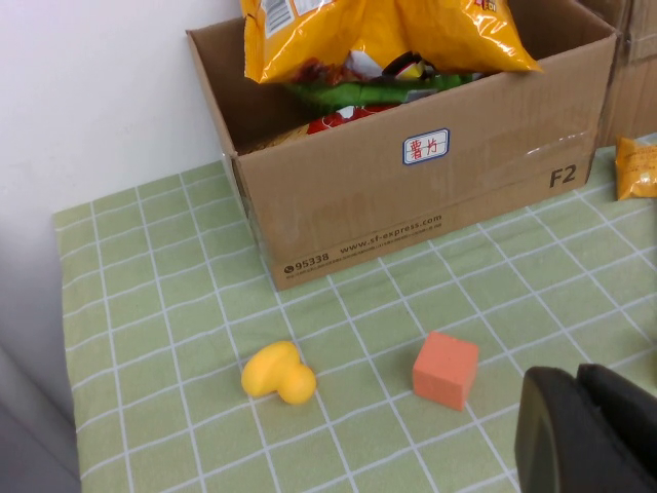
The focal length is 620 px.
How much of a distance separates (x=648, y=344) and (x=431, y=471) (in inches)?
7.63

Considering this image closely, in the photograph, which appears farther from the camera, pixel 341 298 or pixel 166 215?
pixel 166 215

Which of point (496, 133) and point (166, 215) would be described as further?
point (166, 215)

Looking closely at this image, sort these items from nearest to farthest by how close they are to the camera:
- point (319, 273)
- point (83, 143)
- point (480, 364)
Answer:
1. point (480, 364)
2. point (319, 273)
3. point (83, 143)

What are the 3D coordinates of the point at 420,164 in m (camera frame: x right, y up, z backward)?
(0.077, 0.072, -0.498)

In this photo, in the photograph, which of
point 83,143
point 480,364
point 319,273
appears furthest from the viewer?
point 83,143

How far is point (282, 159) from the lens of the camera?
1.454ft

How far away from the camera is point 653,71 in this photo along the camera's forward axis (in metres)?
0.561

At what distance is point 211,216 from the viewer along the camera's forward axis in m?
0.636

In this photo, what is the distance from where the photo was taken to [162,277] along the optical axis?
58.5 centimetres

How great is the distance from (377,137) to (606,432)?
1.283ft

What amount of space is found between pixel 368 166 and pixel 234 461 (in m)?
0.240

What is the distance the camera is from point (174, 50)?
0.597 m

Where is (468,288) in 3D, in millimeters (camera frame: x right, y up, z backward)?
(123, -28, -530)

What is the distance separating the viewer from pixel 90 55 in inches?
22.58

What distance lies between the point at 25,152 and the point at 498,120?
0.447 metres

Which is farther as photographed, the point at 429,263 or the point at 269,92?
the point at 269,92

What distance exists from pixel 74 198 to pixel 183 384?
0.917 ft

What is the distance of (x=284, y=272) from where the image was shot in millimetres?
530

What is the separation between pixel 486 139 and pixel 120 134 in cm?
36.4

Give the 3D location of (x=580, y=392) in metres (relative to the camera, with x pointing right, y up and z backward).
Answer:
(0.040, -0.022, -0.098)

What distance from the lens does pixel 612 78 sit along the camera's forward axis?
56.0 cm

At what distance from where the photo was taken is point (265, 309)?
54.1 centimetres
